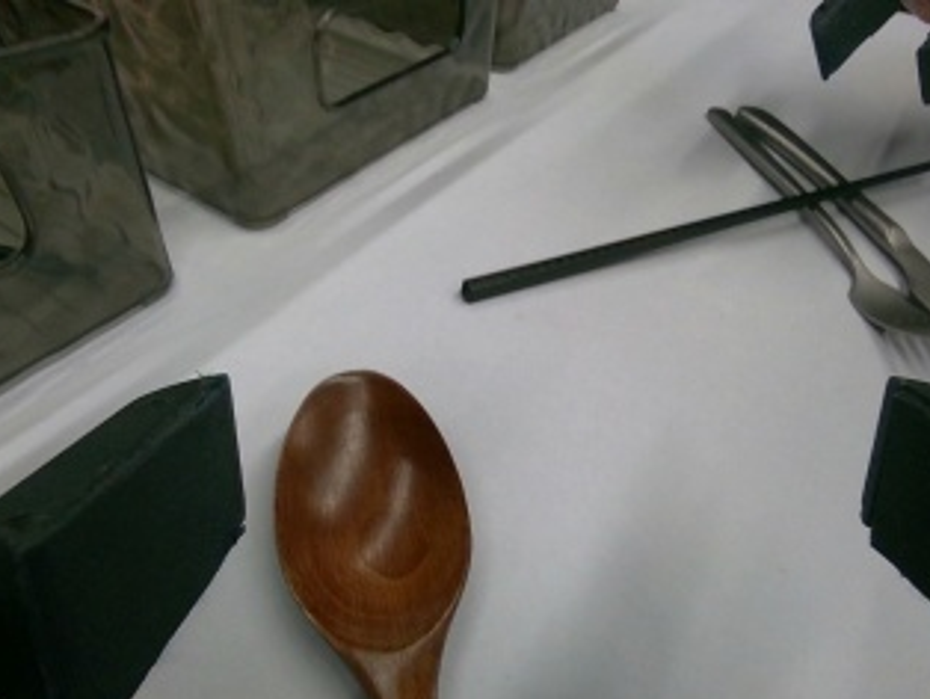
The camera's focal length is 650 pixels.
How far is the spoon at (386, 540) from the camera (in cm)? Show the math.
Real span ≈ 4.1 cm
Endpoints: (276, 540), (469, 540)
Span in pixels = 469 - 276 = 193 px
Depth = focal length * real span / span in pixels = 650 * 4.1 / 193 = 13.8 cm
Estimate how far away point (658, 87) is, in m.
0.337
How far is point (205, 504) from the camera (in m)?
0.079
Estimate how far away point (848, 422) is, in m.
0.192
